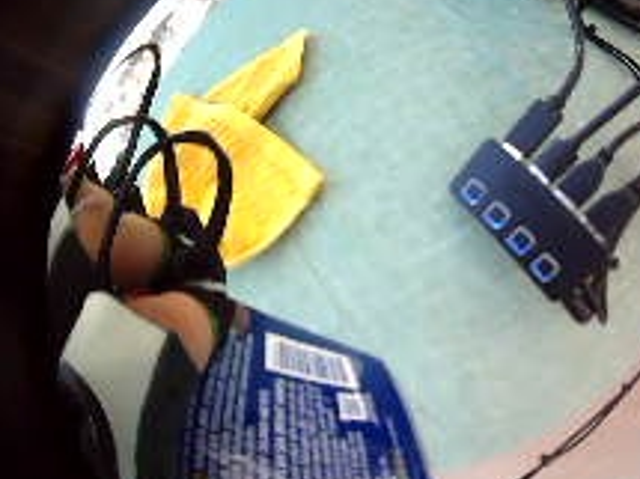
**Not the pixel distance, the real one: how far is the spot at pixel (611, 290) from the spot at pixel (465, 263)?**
approx. 12.0 cm

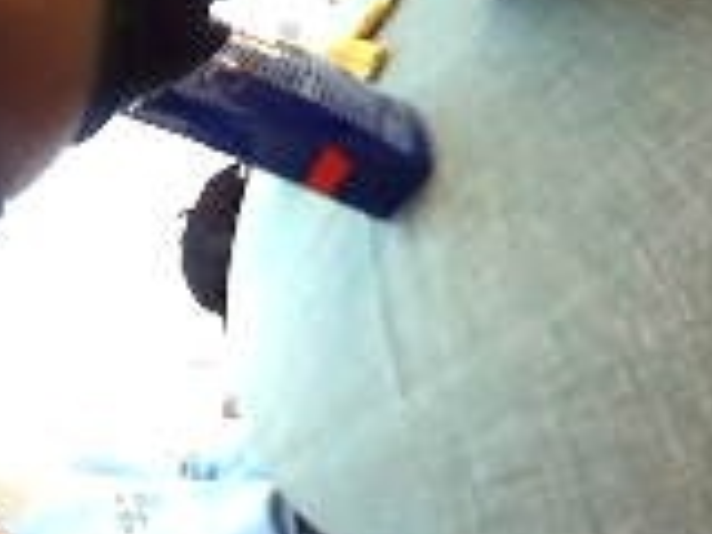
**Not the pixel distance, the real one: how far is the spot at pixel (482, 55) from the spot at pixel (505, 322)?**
approx. 11.9 cm

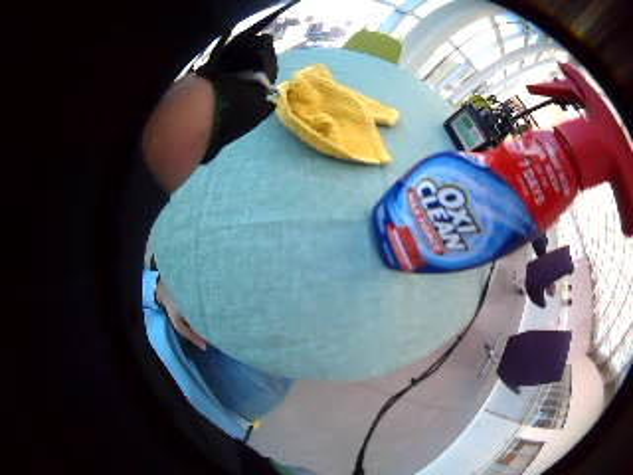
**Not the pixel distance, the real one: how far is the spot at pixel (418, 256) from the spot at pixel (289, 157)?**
approx. 18.6 cm

